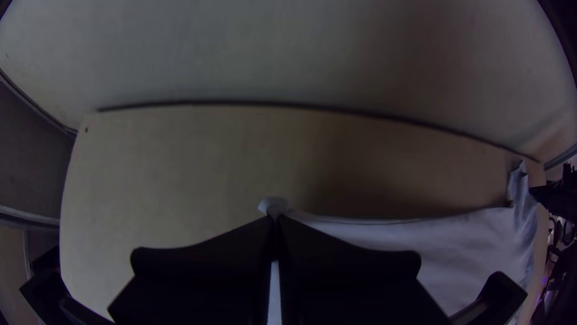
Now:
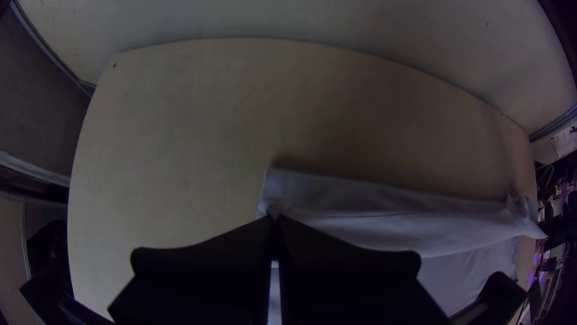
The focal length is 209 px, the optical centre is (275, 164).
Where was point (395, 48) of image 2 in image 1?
[420, 106]
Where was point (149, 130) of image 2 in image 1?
[121, 228]
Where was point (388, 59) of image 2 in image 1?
[410, 117]
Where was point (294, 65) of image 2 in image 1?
[285, 148]
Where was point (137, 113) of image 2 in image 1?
[108, 203]
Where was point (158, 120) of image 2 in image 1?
[128, 219]
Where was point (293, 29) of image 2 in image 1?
[286, 88]
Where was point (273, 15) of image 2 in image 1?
[257, 72]
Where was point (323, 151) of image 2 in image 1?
hidden
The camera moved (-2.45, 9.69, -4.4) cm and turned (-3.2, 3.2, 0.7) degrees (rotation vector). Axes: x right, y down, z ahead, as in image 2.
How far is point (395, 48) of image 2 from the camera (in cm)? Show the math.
Match in image 1: (420, 106)
Lens distortion: too large to triangulate
Estimated depth ≈ 24.2 cm
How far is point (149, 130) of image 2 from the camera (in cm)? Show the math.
Match in image 1: (121, 228)
Lens distortion: too large to triangulate
Estimated depth ≈ 20.0 cm
